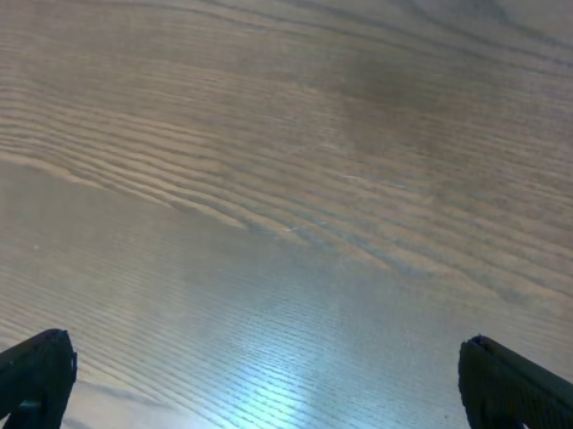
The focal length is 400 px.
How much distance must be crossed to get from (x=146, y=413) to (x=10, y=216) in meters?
0.256

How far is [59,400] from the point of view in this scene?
87mm

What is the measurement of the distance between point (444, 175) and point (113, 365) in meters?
0.357

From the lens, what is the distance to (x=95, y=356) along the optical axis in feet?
1.258

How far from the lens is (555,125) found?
0.333 meters

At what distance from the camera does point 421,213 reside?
34.4 cm

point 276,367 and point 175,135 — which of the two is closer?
point 276,367

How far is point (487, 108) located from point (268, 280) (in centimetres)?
24.1

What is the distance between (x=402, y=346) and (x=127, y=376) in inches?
10.23

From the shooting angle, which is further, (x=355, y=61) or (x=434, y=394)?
(x=355, y=61)

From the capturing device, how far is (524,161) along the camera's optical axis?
13.15 inches

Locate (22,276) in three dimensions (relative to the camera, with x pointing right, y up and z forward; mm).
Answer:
(-282, -66, 406)

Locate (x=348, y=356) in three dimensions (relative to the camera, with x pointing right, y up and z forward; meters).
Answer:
(0.053, -0.123, 0.344)

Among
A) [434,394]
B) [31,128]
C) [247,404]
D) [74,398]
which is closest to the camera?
[434,394]

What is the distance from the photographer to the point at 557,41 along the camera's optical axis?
0.338 m

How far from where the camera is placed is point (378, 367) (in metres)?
0.339

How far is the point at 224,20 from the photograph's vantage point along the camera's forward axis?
0.392 meters

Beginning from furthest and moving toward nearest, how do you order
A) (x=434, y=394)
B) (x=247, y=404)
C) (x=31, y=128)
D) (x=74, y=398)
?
1. (x=31, y=128)
2. (x=74, y=398)
3. (x=247, y=404)
4. (x=434, y=394)

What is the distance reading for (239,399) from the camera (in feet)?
1.168

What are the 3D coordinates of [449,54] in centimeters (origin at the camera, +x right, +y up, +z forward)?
(14.3, 14.1, 35.2)

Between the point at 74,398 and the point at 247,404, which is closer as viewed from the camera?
the point at 247,404

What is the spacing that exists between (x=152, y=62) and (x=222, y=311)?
26.3 cm

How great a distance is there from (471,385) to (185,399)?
13.12 inches
